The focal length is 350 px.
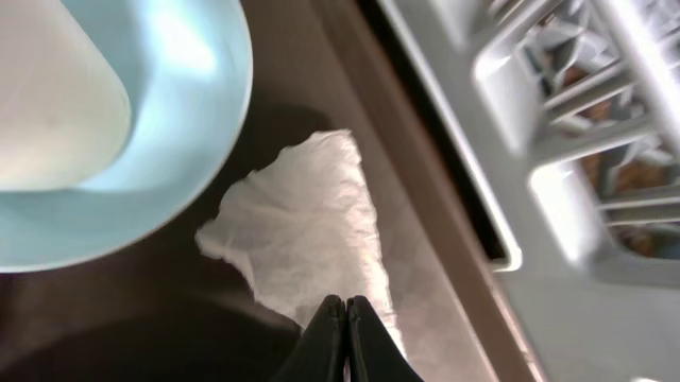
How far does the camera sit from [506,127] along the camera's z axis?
0.109 meters

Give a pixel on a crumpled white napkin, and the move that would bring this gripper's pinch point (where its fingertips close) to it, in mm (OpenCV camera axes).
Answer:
(303, 222), offset (-15, -21, 46)

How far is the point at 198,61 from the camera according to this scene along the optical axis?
0.125 m

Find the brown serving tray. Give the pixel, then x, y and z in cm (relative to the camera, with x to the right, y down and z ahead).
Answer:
(426,264), at (3.7, 3.3, 15.5)

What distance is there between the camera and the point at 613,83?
5.07 inches

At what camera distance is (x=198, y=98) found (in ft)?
0.409

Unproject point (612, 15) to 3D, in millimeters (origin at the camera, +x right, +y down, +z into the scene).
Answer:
(55, -36, 70)

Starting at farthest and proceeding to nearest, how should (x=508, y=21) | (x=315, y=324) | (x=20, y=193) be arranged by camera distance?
(x=20, y=193) > (x=508, y=21) > (x=315, y=324)

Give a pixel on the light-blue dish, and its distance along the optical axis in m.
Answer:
(202,117), 0.122 m

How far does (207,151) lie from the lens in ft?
0.376

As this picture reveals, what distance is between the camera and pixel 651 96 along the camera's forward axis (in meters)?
0.070

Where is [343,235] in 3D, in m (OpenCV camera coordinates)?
(0.000, 0.018, 0.142)

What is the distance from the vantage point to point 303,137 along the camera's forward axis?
0.153 m

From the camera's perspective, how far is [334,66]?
16.0 centimetres

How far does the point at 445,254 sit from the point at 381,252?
0.029 meters

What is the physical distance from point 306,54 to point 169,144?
0.239ft

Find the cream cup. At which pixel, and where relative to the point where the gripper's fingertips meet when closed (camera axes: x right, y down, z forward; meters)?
(53, 106), offset (-0.071, -0.055, -0.010)

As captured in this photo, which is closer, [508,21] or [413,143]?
[508,21]

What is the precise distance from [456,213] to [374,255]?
1.54 inches

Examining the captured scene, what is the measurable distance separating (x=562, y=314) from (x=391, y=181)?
8.2 centimetres

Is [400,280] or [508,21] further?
[400,280]
